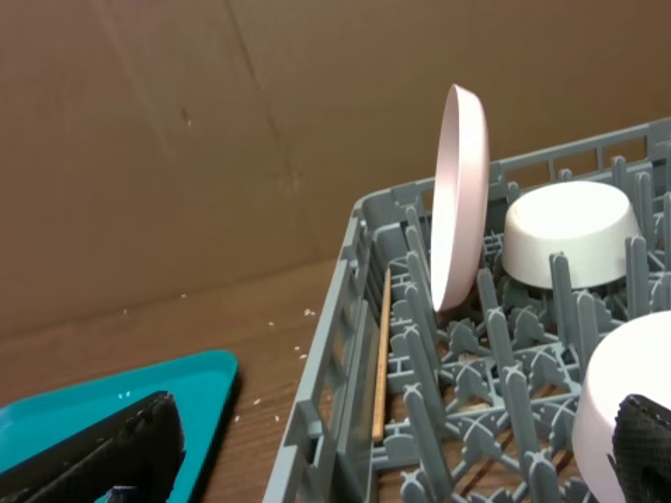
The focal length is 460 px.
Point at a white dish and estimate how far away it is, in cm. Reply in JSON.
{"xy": [463, 160], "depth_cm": 29.3}
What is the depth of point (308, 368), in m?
0.261
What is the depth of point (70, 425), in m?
0.450
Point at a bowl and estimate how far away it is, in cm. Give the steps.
Pixel: (570, 218)
Opposite edges: (504, 235), (638, 235)
Apparent size = 638 - 504 = 134 px
Physical size ≈ 10.0 cm
Depth = focal length × physical size / apparent size = 460 × 10.0 / 134 = 34.3 cm
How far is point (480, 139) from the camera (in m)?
0.300
